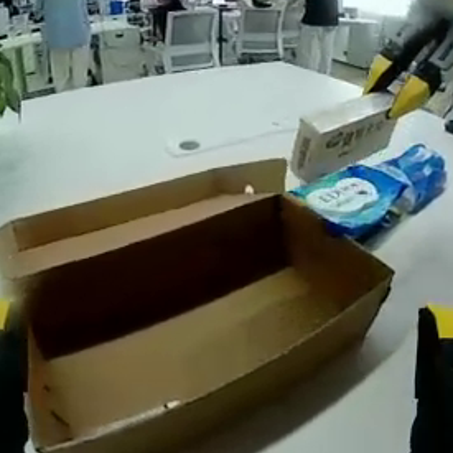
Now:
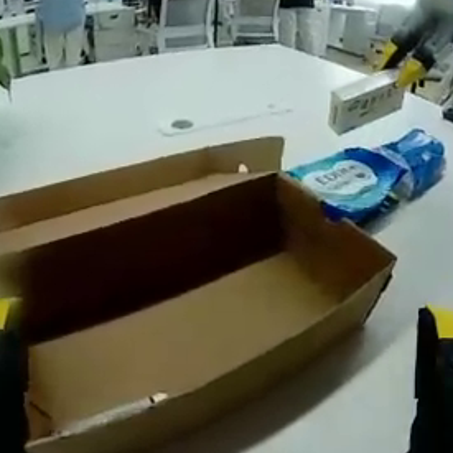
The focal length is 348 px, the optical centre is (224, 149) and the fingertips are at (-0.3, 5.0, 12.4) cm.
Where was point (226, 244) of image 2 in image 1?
[234, 261]
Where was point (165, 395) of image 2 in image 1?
[179, 402]
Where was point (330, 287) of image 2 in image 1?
[332, 299]
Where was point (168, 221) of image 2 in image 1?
[179, 241]
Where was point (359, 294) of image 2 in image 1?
[359, 304]
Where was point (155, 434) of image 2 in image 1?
[170, 438]
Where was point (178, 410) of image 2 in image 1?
[193, 415]
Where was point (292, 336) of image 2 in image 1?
[297, 345]
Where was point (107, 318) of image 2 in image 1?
[122, 333]
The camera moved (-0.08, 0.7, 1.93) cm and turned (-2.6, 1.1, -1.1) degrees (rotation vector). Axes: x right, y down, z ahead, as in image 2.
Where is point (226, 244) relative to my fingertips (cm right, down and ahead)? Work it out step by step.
Match in image 1: (234, 261)
Lens distortion: small
Without the rotation = (234, 261) rotated by (2.6, -1.1, 1.1) degrees = (225, 244)
Parallax in x = 225 - 226 = -1 px, too small to triangulate
Depth ≈ 34.1 cm
Right of the camera ≈ 0.2 cm
Down from the camera ≈ 9.5 cm
From the fingertips = (right, down, depth) - fingertips = (0.2, 9.5, 34.1) - (-0.3, 5.0, 12.4) = (0.5, 4.5, 21.7) cm
Between the fingers? no
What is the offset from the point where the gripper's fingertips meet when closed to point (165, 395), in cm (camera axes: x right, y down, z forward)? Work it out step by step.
Match in image 1: (179, 402)
Lens distortion: too large to triangulate
Depth ≈ 19.8 cm
Right of the camera ≈ -4.1 cm
Down from the camera ≈ 17.3 cm
From the fingertips = (right, down, depth) - fingertips = (-4.1, 17.3, 19.8) - (-0.3, 5.0, 12.4) = (-3.8, 12.3, 7.4) cm
Between the fingers? no
